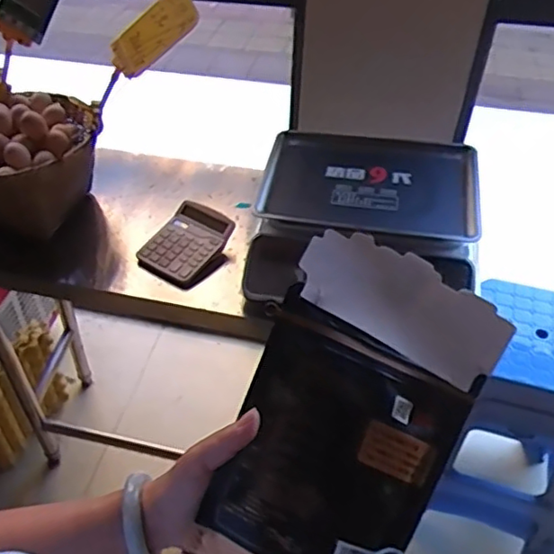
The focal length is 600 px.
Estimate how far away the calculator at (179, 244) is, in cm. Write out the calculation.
Opposite edges: (215, 210), (159, 277)
Actual size: about 15.5 cm
Size in pixels = sqrt((215 - 159)^2 + (277 - 210)^2) = 87 px
Depth = focal length * actual size / size in pixels = 600 * 15.5 / 87 = 106.9 cm
